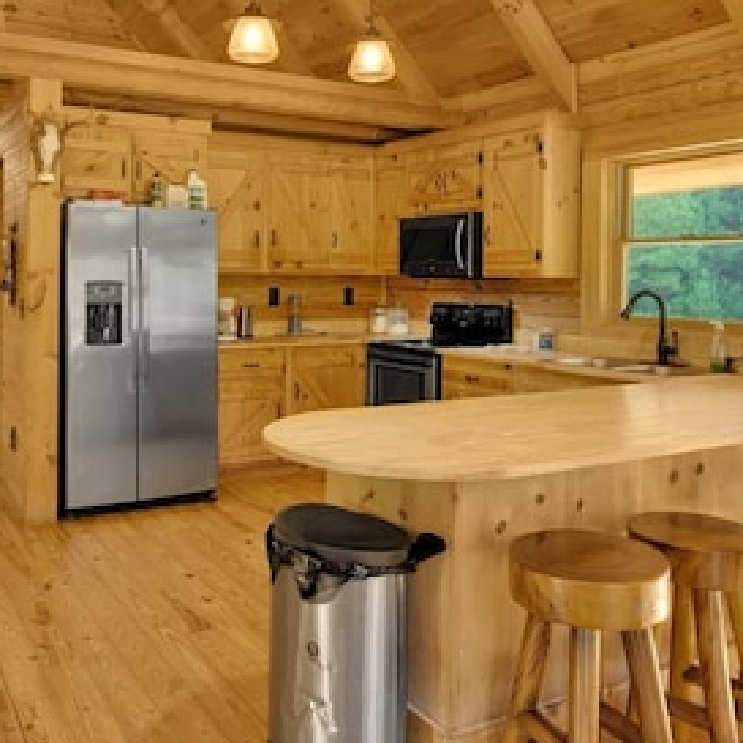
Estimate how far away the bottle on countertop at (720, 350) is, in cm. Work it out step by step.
Opposite edges: (720, 321), (720, 372)
Real span ≈ 24.9 cm
Span in the image = 372 − 321 = 51 px
Focal length ≈ 780 px
Depth = focal length × real span / span in the image = 780 × 24.9 / 51 = 380.8 cm
